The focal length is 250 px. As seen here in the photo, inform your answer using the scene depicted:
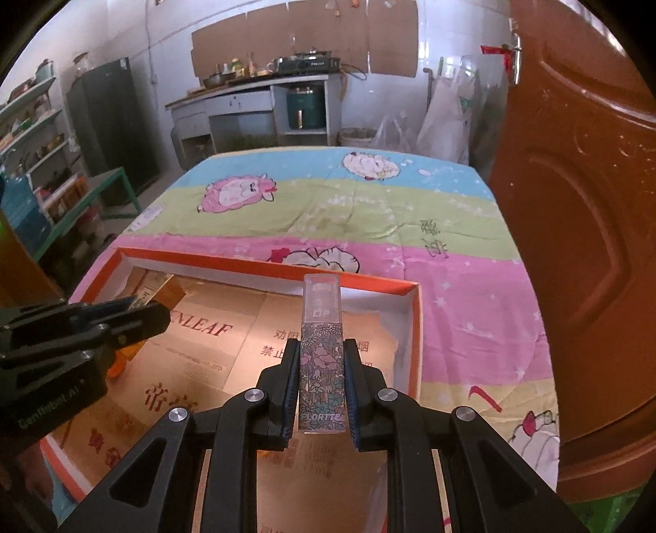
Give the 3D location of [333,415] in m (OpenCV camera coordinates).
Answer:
(0.004, 0.055, 0.094)

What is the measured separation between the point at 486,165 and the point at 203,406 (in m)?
1.440

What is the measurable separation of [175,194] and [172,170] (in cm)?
251.7

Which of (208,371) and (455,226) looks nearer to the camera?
(208,371)

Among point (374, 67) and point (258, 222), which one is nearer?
point (258, 222)

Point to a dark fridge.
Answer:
(111, 131)

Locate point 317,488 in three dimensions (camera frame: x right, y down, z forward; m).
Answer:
(-0.004, 0.114, 0.105)

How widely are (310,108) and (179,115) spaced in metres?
0.967

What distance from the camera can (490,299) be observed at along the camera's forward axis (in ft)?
0.600

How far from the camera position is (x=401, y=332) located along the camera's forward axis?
0.519ft

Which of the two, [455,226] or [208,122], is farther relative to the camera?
[208,122]

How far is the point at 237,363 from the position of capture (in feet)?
0.516

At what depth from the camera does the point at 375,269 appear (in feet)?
0.691

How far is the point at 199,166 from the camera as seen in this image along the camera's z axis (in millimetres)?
429

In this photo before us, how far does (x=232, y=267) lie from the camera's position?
0.187 meters

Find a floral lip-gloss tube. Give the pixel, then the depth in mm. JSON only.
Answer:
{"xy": [321, 353], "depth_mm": 109}

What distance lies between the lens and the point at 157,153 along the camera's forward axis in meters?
2.054

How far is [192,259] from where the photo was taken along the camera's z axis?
19.3 cm

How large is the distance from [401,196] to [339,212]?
8.6 centimetres
